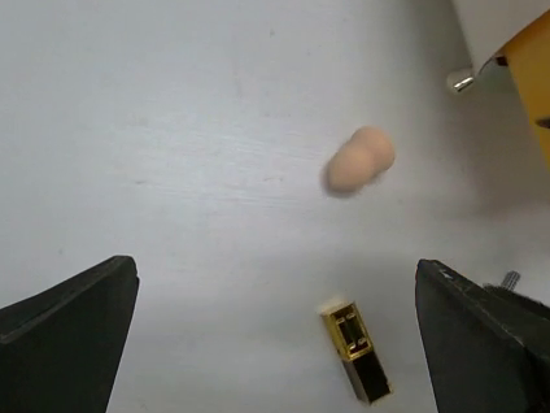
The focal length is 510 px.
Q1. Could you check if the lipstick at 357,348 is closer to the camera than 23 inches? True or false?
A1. true

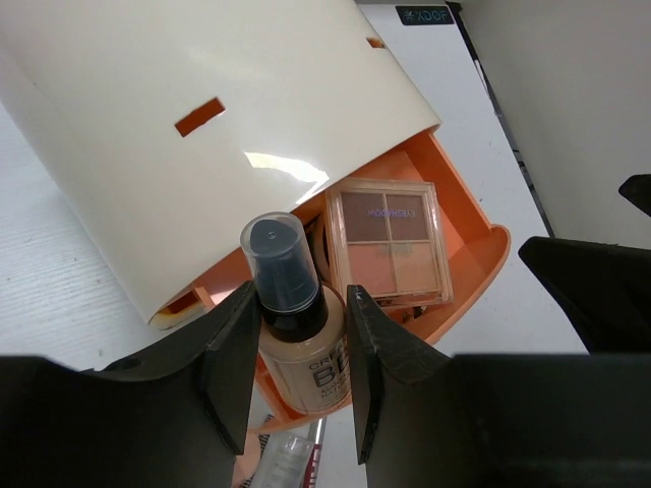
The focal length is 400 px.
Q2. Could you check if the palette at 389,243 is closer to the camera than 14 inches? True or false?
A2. true

